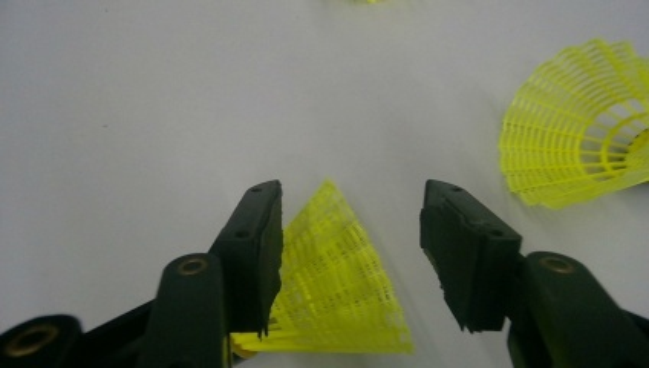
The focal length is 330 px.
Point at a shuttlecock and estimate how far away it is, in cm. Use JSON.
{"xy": [573, 144], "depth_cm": 15.6}
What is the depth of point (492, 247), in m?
0.068
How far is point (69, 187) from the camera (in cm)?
15.9
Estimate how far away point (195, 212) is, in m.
0.155
